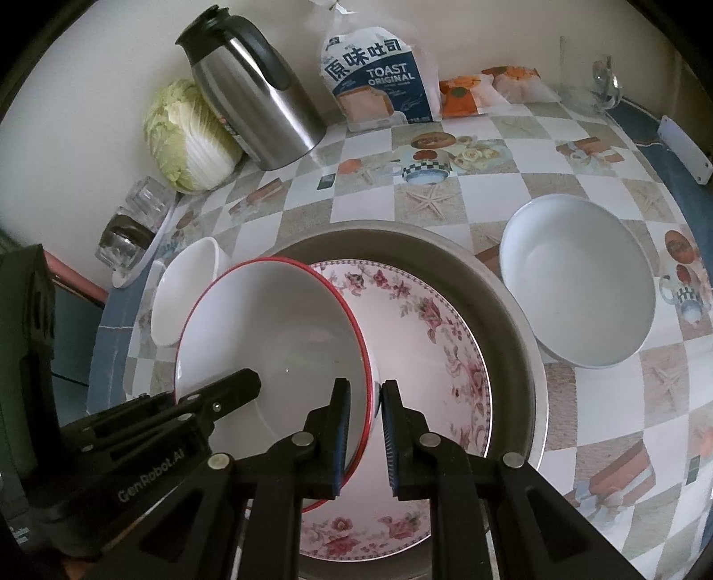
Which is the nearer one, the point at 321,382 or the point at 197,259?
the point at 321,382

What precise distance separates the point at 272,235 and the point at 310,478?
10.98 inches

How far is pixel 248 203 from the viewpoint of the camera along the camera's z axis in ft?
1.12

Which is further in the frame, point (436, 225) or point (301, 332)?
point (436, 225)

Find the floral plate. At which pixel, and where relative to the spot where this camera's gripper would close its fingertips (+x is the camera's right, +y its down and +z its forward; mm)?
(428, 339), offset (37, -22, 25)

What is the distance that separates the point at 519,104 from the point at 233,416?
1.579ft

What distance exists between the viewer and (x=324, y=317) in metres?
0.15

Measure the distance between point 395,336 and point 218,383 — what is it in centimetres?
10.7

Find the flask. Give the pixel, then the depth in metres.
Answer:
(254, 98), 0.251 metres

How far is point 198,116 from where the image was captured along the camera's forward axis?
0.27 meters

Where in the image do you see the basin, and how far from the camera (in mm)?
(499, 304), 128 mm

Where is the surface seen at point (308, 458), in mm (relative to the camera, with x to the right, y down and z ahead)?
(-16, 43, 73)

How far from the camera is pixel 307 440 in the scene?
7.8cm

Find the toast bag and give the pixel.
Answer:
[374, 76]

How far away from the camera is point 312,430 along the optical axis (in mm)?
88

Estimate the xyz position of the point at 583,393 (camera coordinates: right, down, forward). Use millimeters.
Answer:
(154, 55, 138)

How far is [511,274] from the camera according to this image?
0.465ft

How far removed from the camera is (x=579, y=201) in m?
0.13

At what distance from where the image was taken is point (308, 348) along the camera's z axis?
0.16 meters

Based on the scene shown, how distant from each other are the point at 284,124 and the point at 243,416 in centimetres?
35.6
